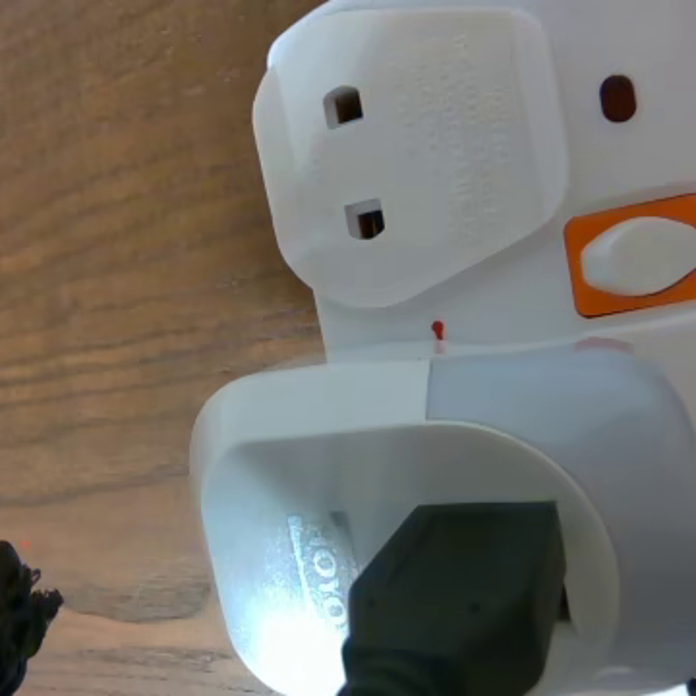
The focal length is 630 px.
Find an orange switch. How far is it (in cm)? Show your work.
Location: (679, 211)
Edge pixels: (632, 206), (650, 305)
Size in pixels = sqrt((650 - 632)**2 + (305 - 206)**2) = 101 px
Real size ~ 1.5 cm
Depth = focal length * real size / size in pixels = 630 * 1.5 / 101 = 9.4 cm
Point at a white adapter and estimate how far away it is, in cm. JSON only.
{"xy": [486, 138], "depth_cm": 9.2}
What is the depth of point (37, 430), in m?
0.176
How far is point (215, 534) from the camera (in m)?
0.091
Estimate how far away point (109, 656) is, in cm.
18.1
